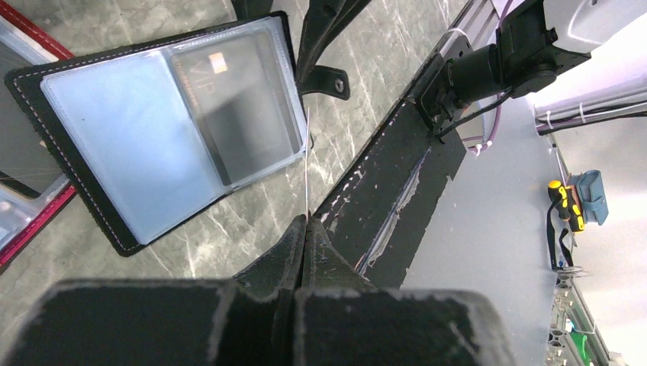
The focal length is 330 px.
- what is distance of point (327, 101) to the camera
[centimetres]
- ~30 centimetres
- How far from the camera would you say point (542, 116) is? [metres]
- ~0.68 metres
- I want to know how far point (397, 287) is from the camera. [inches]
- ~13 inches
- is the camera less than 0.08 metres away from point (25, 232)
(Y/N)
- N
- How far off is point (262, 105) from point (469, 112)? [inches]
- ~14 inches
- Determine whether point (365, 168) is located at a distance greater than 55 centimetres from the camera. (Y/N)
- N
